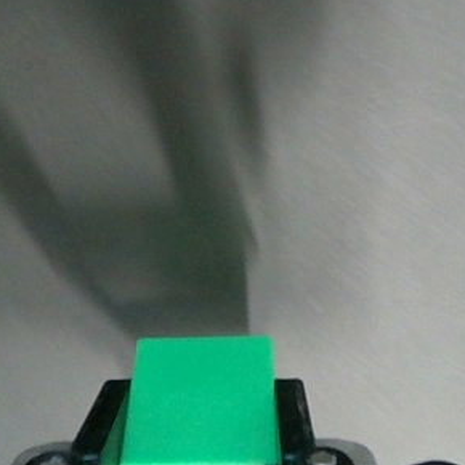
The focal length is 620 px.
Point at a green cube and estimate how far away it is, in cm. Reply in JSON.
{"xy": [201, 428], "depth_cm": 13.5}
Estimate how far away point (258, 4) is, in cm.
11.6
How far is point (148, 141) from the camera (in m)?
0.136
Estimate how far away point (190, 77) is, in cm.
12.6
